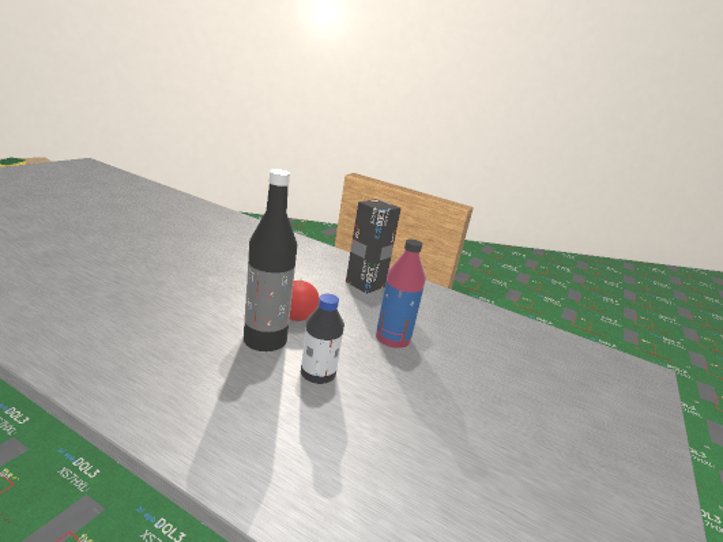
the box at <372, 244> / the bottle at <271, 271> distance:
0.320 m.
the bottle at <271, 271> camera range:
0.728 m.
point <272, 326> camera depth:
0.773 m.
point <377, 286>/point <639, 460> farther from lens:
Point <377, 286>.
